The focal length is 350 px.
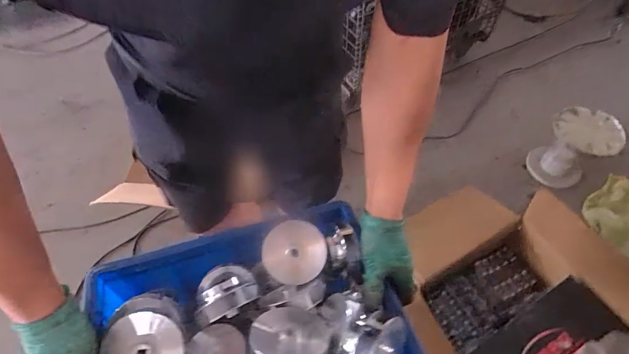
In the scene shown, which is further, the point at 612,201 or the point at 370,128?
the point at 612,201

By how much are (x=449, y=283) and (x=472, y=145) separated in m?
0.949

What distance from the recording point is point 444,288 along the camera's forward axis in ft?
3.330

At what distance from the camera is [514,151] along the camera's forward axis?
1598 mm

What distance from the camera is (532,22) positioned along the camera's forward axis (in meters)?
2.281

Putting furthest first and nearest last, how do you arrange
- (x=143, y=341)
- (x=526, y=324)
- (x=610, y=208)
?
(x=610, y=208) → (x=526, y=324) → (x=143, y=341)

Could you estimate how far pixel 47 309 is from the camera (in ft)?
1.229

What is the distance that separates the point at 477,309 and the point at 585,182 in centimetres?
99.7

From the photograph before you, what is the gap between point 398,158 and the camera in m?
0.476

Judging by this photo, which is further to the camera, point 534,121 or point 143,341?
point 534,121

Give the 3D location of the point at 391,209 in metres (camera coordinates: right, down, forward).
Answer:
(0.106, 0.045, 0.487)

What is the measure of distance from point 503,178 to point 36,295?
64.20 inches

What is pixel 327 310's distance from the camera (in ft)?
1.701

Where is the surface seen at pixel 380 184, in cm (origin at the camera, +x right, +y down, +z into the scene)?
(9.2, 1.1, 49.3)

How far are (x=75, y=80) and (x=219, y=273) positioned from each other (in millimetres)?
1603

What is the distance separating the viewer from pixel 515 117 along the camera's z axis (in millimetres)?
1724

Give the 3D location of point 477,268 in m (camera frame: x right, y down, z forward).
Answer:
(0.471, 0.265, 1.025)

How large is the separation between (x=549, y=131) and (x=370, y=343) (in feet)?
5.229

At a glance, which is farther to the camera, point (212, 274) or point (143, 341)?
point (212, 274)

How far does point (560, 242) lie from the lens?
980 millimetres

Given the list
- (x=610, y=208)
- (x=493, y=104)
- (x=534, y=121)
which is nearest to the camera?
(x=610, y=208)

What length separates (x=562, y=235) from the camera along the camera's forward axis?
0.982 m

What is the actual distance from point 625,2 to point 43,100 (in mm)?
3034
